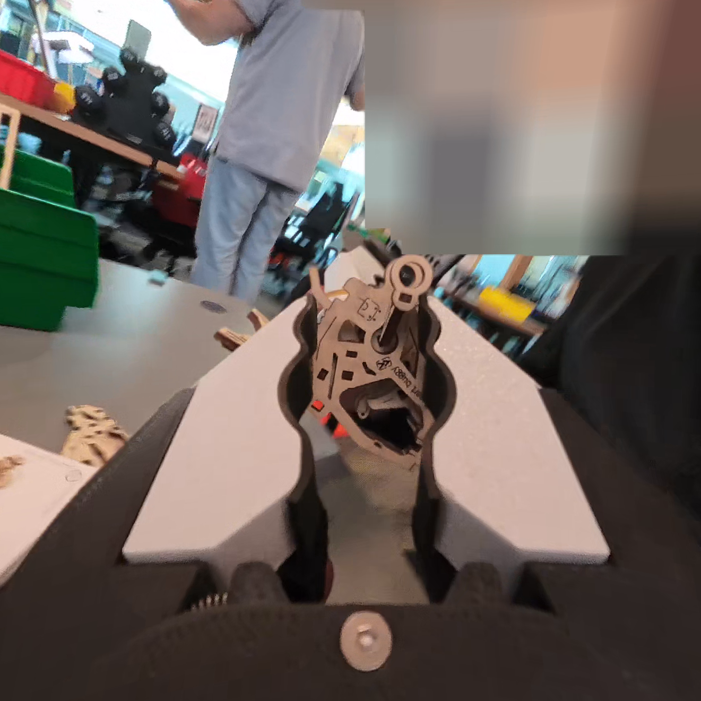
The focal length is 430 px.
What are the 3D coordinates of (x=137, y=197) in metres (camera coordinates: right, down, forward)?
(-0.990, -0.729, 2.042)

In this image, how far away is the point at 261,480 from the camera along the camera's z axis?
7.4cm

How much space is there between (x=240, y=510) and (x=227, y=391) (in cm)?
3.1

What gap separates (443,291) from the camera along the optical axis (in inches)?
110.06

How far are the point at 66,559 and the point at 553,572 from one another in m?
0.069

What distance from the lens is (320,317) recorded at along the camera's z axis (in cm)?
14.0

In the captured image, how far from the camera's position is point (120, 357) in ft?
1.175

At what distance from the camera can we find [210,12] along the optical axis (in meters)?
1.259

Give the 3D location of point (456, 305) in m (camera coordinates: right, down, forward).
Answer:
(0.934, -0.405, 3.676)

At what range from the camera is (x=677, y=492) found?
21.0 centimetres

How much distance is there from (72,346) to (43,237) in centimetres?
8.4

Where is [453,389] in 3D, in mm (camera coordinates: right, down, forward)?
(23, 8, 92)

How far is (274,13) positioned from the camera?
132.5 cm

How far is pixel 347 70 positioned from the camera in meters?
1.497

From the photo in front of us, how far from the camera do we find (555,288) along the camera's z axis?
4.211 m
